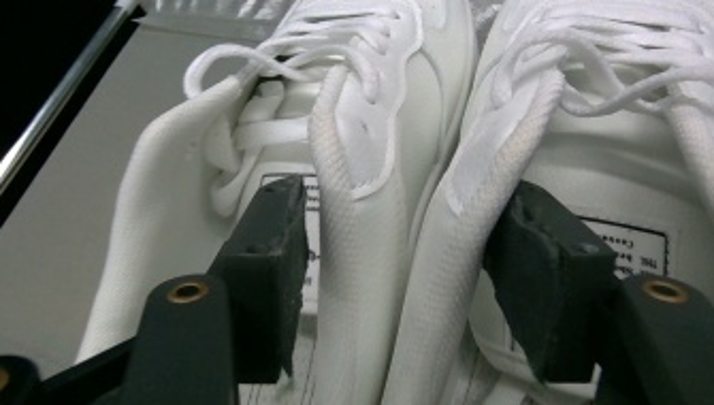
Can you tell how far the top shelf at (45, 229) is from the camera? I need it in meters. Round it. 0.26 m.
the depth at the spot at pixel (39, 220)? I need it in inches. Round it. 11 in.
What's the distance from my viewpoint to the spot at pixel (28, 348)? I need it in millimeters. 229 mm.
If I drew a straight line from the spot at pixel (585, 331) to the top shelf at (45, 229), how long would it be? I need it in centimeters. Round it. 29 cm.
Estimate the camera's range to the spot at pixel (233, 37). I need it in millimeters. 310 mm.
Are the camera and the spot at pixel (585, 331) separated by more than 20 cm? No.
